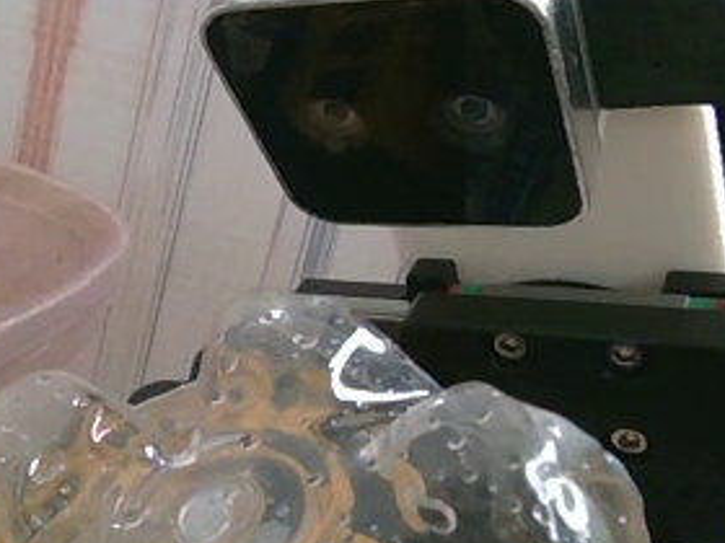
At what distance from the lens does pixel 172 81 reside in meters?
0.719

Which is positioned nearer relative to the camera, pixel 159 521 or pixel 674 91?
pixel 159 521

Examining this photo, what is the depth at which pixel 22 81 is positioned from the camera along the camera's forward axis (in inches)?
28.65

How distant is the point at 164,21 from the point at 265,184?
0.137 m

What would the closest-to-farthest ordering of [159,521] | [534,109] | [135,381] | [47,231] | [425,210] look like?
[159,521]
[534,109]
[425,210]
[47,231]
[135,381]

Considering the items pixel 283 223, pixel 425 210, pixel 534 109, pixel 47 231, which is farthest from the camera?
pixel 283 223

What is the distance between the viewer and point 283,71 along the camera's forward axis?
123mm

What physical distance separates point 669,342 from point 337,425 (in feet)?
0.255

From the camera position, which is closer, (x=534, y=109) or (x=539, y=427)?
(x=539, y=427)

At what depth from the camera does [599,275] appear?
16.2 cm

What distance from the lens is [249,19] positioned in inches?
4.64

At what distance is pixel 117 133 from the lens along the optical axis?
0.735m

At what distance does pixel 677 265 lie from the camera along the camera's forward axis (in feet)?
0.512

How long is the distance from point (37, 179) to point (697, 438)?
45.6cm

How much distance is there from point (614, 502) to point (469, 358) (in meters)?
0.081

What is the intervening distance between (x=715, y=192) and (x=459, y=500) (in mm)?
93

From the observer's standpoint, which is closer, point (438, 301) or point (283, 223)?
point (438, 301)

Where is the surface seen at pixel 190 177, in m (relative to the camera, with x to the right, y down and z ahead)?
(-0.128, -0.070, 0.740)

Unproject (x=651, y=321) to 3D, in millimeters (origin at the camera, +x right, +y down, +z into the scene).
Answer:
(40, 7, 143)

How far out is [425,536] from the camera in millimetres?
64

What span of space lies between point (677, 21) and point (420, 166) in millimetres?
36

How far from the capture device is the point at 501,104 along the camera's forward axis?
0.120 meters

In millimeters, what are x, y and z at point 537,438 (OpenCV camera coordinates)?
(11, 11, 67)
